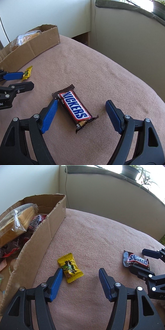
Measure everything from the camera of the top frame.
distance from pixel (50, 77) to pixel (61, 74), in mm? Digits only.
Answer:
25
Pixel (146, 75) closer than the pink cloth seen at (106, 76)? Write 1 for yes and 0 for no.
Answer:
0
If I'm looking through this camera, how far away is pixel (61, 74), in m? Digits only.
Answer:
0.160
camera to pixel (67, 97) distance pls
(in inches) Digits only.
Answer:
4.5
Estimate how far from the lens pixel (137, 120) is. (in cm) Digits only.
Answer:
6.5
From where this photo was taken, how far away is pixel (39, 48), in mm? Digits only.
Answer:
193
